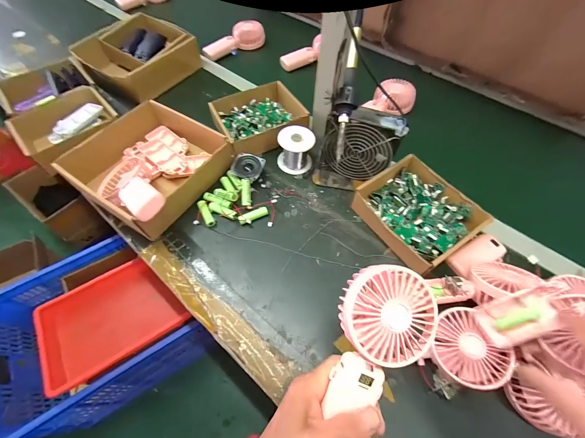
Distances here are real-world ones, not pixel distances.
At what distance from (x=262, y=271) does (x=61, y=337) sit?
2.372ft

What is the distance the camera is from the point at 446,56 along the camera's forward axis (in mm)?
702

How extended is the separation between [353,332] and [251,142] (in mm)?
380

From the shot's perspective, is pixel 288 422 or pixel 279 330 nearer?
pixel 288 422

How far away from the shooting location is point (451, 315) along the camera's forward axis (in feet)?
1.134

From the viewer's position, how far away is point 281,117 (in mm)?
576

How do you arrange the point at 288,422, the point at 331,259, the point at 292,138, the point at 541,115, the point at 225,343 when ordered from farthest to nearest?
the point at 541,115 → the point at 292,138 → the point at 331,259 → the point at 225,343 → the point at 288,422

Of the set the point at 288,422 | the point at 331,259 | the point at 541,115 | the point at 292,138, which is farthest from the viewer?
the point at 541,115

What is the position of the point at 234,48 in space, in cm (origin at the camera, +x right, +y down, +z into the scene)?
(-15.9, -46.7, 74.3)

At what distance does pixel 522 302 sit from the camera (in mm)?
314

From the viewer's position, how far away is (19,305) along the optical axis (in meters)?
0.806

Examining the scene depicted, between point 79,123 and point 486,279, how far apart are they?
768 millimetres

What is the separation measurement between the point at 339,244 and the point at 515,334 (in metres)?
0.239

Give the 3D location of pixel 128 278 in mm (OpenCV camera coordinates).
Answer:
(-510, 185, 843)

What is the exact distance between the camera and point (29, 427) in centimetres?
60.9

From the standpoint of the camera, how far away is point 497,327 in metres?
0.321

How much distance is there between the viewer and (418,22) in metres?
0.696

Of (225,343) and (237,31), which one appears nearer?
(225,343)

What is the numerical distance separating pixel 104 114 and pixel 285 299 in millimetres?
543

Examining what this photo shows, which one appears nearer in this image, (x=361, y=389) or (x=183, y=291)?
(x=361, y=389)

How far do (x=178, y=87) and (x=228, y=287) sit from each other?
0.515 meters

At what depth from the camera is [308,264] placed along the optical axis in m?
0.423

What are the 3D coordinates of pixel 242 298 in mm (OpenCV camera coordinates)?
(-74, 116, 399)
